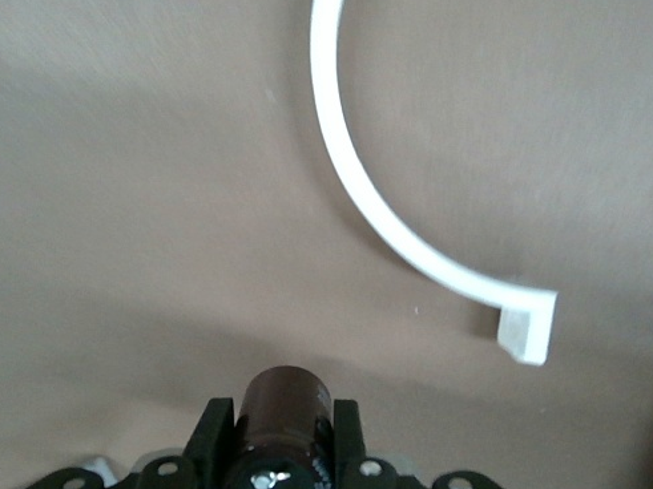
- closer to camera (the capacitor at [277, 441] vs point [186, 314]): The capacitor at [277, 441].
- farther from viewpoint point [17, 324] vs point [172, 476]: Point [17, 324].
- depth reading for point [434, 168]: 0.18 m.
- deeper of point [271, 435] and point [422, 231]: Point [422, 231].
